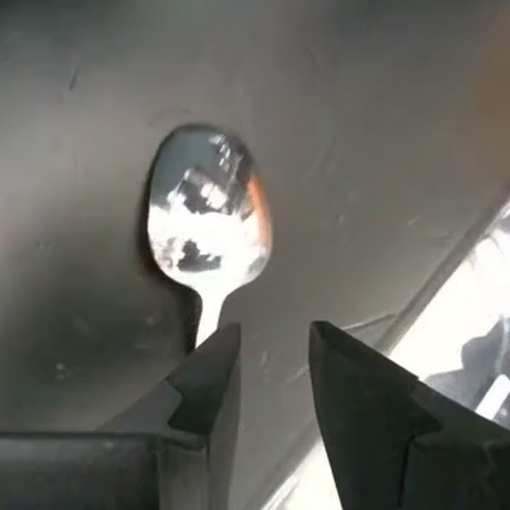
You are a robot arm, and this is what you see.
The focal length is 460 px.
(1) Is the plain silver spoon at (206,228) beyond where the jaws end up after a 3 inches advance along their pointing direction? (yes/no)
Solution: No.
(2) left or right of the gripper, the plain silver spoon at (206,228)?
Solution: Left.
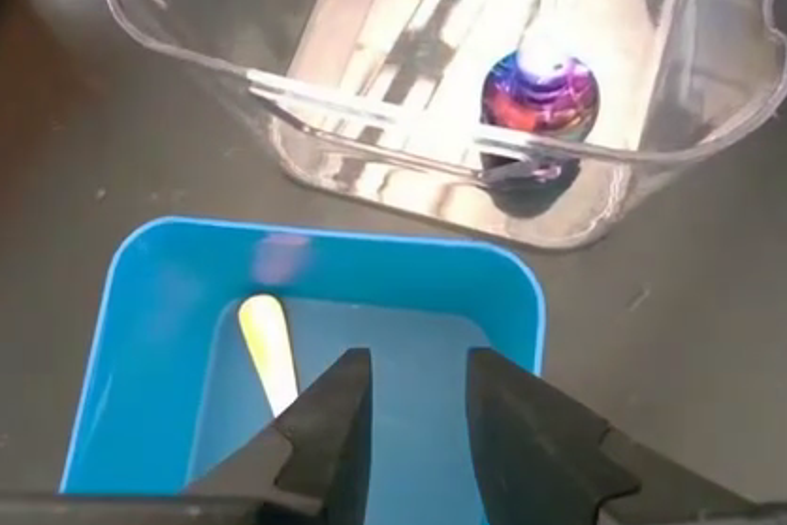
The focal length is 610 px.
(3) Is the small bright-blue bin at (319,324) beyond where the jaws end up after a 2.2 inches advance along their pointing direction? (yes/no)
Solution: Yes.
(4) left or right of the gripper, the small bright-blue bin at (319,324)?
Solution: Left.
